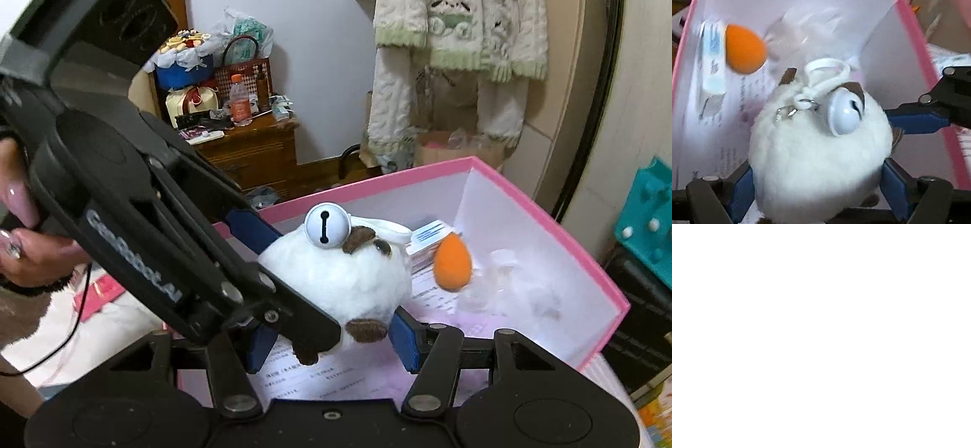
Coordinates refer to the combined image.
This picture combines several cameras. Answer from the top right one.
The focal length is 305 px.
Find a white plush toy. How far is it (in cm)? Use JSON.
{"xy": [815, 164], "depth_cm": 13.1}
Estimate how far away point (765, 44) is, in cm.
30.0
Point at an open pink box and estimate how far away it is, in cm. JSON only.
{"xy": [912, 25], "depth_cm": 28.3}
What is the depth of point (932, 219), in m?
0.07
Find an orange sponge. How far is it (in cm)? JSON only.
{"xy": [744, 49], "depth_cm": 28.1}
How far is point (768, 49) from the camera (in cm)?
30.0
